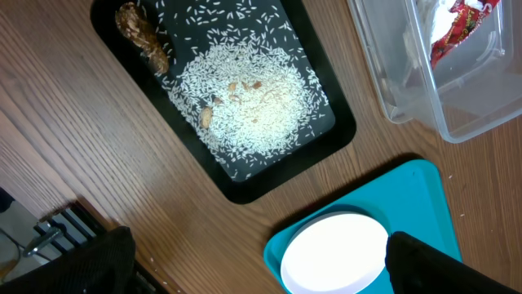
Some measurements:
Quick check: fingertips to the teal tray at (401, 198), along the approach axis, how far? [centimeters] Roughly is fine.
About 28 centimeters, forward only.
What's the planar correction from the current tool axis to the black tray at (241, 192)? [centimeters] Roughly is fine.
Move 3 centimeters left and 14 centimeters down.
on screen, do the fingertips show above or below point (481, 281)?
In the shot, the fingertips are above point (481, 281).
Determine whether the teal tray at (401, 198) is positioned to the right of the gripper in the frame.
yes
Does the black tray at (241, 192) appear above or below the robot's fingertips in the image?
The black tray at (241, 192) appears above the robot's fingertips in the image.
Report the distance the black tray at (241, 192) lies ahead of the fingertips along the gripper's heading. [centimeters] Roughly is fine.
Around 23 centimeters forward.
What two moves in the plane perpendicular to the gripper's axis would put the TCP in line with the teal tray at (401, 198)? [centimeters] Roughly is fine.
Move 23 centimeters right and 19 centimeters down.
